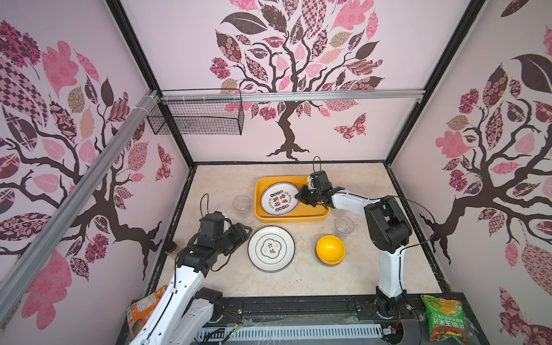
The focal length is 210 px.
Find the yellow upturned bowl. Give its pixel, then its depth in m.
(330, 250), 0.873 m
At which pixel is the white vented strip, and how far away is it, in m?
(198, 333), 0.721 m
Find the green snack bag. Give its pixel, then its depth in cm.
(446, 320), 70.2 cm
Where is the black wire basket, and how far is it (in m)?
(167, 118), 0.988 m
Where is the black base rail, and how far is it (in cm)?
(359, 309), 75.4 cm
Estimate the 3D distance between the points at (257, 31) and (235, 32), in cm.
8.2
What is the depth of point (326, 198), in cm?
76.3
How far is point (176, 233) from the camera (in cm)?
96.7
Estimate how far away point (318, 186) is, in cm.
80.9
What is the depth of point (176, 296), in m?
0.466
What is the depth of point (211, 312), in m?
0.641
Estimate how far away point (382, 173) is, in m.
1.191
